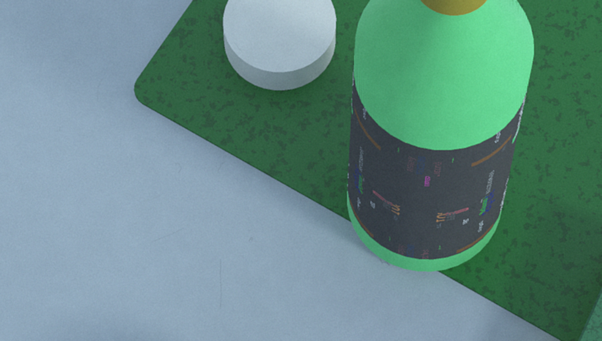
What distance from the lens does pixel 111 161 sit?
107.4 centimetres

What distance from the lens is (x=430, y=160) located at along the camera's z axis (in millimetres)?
940

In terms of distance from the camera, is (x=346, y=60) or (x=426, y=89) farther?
(x=346, y=60)

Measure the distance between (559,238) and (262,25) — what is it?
6.46 inches

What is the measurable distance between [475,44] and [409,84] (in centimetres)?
3.1

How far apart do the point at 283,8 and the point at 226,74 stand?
0.040 metres

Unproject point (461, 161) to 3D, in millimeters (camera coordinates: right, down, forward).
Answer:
(63, -4, 942)

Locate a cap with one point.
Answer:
(280, 40)

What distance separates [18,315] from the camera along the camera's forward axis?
3.427 feet

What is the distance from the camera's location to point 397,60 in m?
0.898

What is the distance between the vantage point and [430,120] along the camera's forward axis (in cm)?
90.8

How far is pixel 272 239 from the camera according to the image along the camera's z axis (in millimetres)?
1059

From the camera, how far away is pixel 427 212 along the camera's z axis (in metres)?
0.988

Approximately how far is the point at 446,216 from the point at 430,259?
0.049 m

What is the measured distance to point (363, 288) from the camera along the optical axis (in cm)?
105.0

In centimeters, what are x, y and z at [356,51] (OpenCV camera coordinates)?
(2.1, -4.6, 92.1)

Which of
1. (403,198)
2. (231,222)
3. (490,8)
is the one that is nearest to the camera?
(490,8)

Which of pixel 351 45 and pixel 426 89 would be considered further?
pixel 351 45
